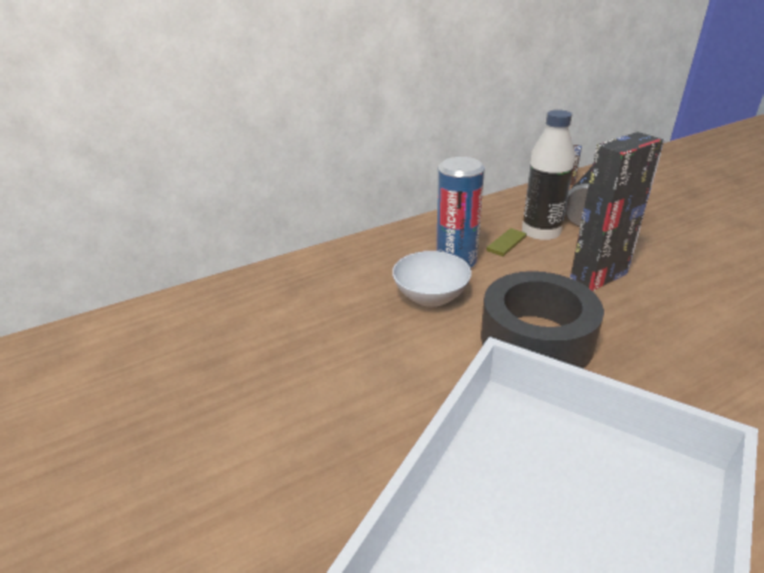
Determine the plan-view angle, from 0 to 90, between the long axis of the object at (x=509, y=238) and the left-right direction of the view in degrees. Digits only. 50
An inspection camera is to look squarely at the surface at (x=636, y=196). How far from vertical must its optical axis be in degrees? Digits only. 90
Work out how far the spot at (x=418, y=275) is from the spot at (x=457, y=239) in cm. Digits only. 6
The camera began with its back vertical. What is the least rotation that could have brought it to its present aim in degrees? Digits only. 35
